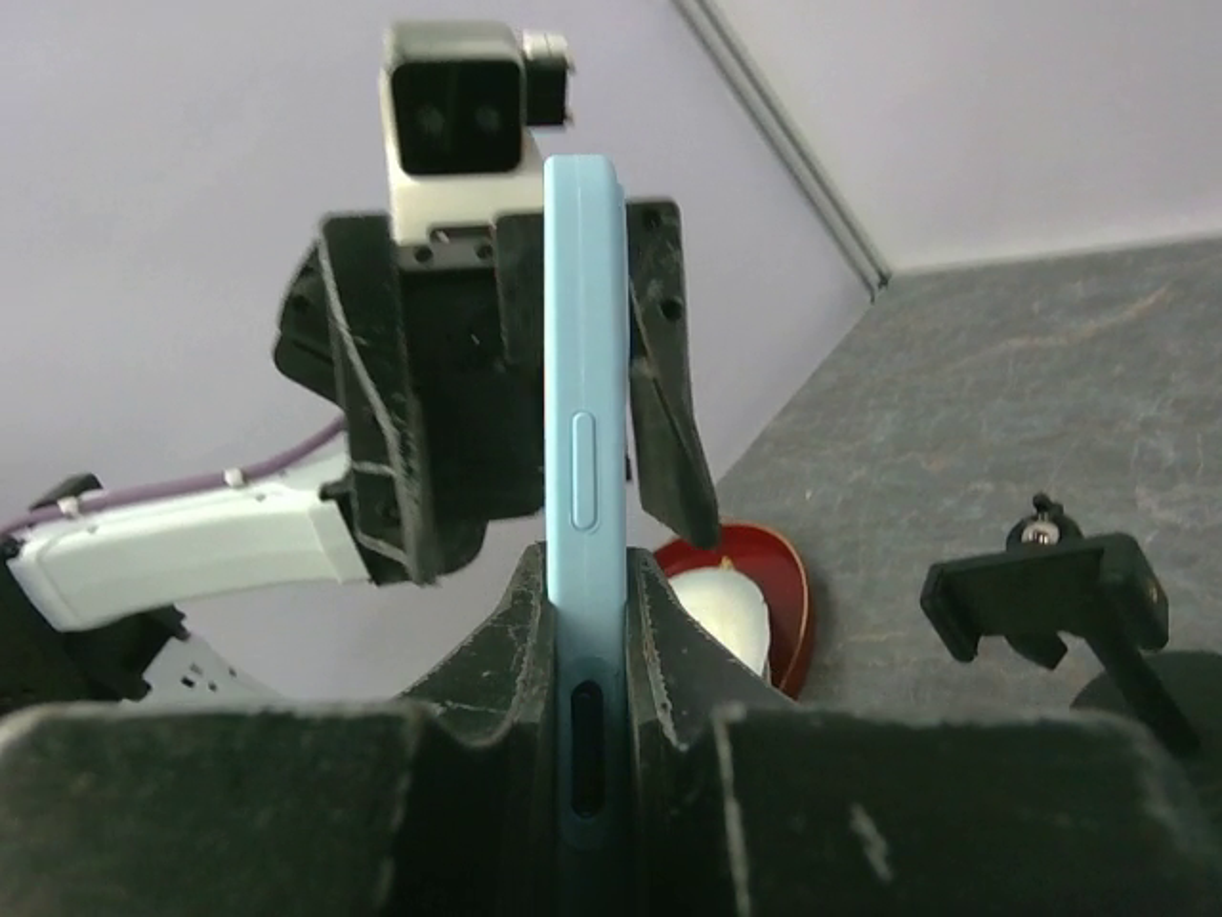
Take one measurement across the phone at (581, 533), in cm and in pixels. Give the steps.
Actual size ≈ 1.2 cm
Opposite edges: (547, 534), (625, 533)
Size in the image = √((625 - 547)² + (534 - 533)²) = 78 px
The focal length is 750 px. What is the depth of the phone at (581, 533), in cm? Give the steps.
Distance = focal length · actual size / size in the image = 750 · 1.2 / 78 = 11.5 cm
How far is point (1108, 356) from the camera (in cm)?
57.9
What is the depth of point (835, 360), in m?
0.869
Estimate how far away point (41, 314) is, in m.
0.617
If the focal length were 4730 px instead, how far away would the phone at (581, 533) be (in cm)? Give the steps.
Distance = focal length · actual size / size in the image = 4730 · 1.2 / 78 = 72.8 cm
